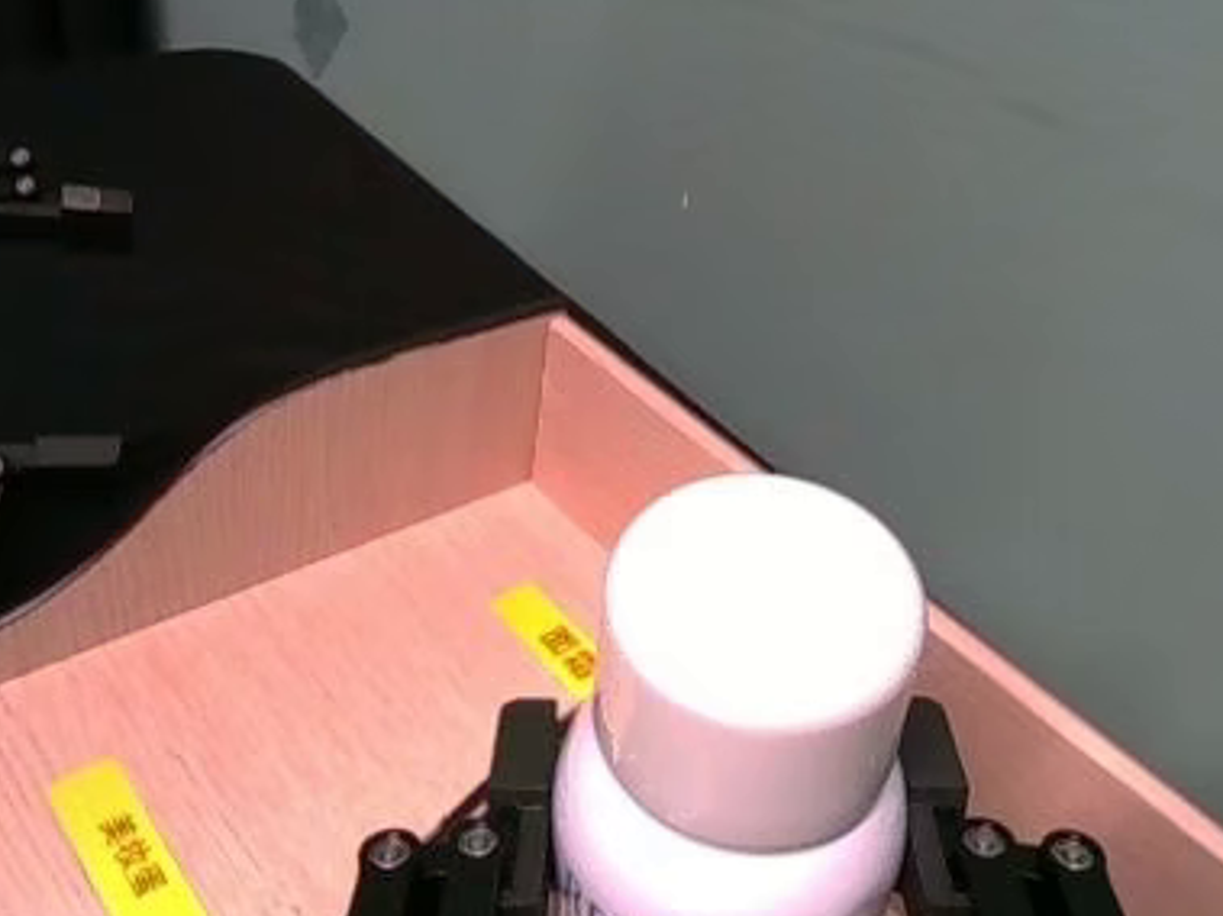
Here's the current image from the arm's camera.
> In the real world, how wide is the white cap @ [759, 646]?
3.2 cm
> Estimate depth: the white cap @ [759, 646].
12.9 cm
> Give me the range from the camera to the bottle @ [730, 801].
12.8 cm
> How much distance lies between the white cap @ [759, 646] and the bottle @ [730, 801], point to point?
1.6 cm
